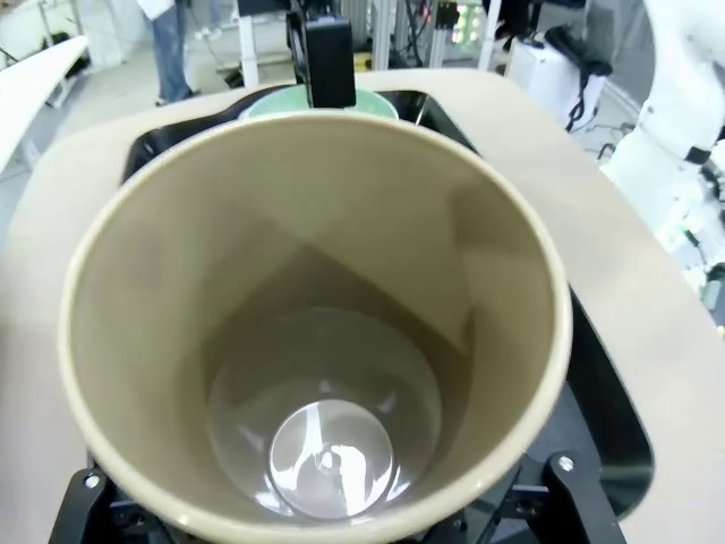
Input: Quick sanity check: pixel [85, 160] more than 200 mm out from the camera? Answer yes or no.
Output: yes
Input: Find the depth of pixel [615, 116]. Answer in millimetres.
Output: around 2225 mm
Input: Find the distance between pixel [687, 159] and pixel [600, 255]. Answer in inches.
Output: around 10.6 in
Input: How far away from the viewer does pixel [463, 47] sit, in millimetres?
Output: around 2495 mm
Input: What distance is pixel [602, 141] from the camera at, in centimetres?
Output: around 197.1 cm
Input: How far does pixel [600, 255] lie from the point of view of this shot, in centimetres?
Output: around 29.5 cm
